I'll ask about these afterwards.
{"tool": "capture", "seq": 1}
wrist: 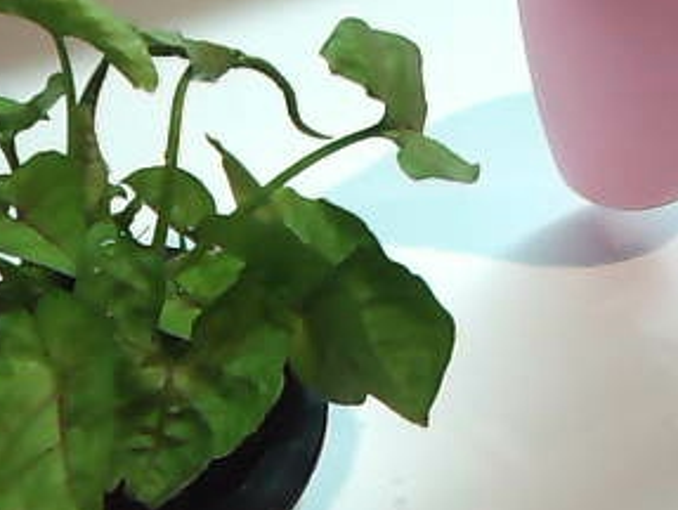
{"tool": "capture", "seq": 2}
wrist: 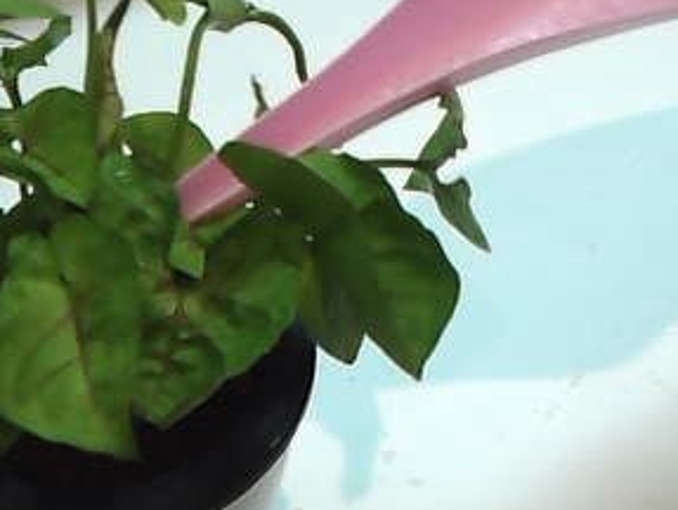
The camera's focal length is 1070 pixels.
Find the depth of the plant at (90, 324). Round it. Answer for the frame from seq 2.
The plant at (90, 324) sits 24 centimeters from the camera.
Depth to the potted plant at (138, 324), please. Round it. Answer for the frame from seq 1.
The depth of the potted plant at (138, 324) is 26 centimeters.
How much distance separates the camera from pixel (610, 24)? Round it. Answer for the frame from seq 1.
Along the camera's viewing axis, pixel (610, 24) is 40 centimeters out.
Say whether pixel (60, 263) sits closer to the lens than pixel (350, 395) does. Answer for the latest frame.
yep
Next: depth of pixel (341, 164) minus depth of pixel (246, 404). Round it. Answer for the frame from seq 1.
How much farther pixel (341, 164) is than pixel (246, 404) from the camera: 37 centimeters.
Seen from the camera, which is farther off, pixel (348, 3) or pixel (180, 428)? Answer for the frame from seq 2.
Of pixel (348, 3) and pixel (180, 428), the more remote from the camera is pixel (348, 3).
